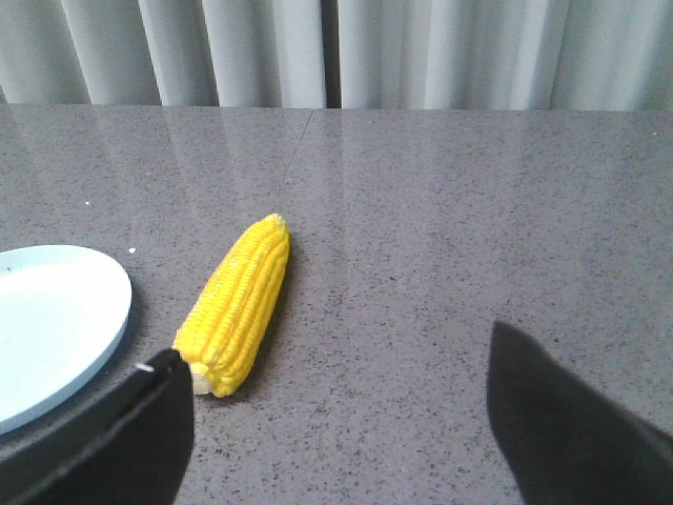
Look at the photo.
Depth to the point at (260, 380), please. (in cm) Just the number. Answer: 34.0
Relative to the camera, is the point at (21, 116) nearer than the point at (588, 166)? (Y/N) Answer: N
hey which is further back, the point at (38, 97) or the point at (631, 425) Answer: point at (38, 97)
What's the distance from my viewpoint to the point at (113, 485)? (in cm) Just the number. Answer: 7.9
